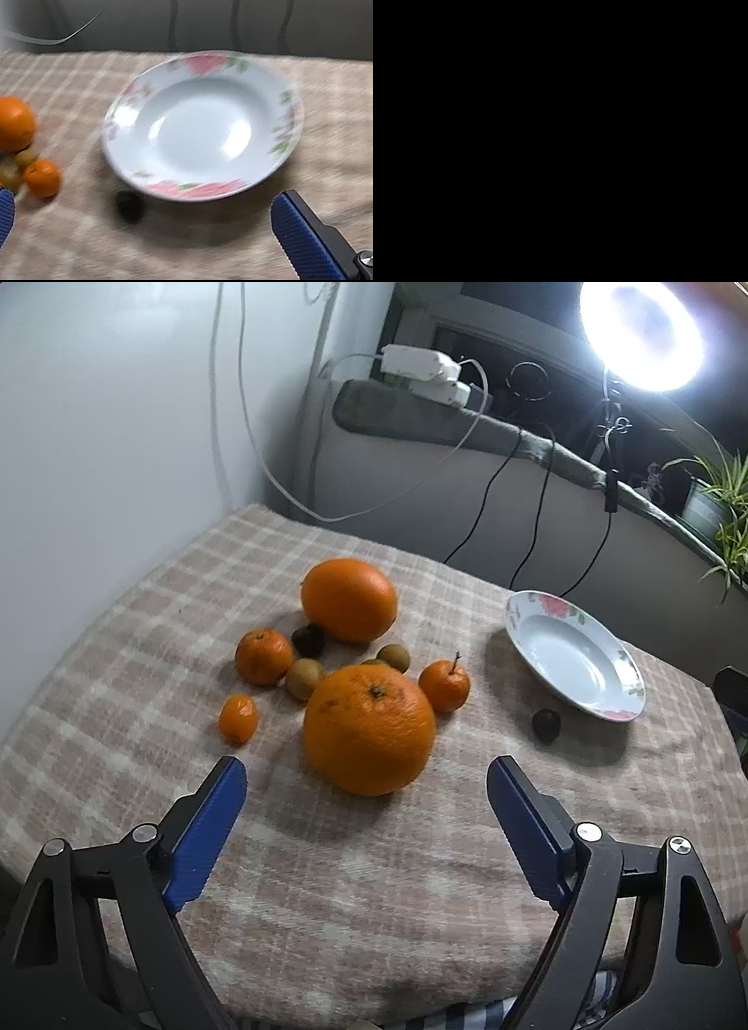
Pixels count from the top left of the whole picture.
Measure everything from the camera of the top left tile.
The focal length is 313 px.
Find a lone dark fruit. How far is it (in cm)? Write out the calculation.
Location: (129, 205)
Edge pixels: (115, 207), (146, 207)
Size in the image = 146 − 115 = 31 px
True size ≈ 2.6 cm
Depth = focal length × true size ÷ size in the image = 313 × 2.6 ÷ 31 = 26.3 cm
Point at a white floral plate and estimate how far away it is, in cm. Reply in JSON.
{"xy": [203, 131], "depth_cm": 29.4}
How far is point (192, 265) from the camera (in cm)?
20.5
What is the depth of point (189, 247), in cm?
21.8
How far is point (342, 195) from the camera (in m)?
0.206
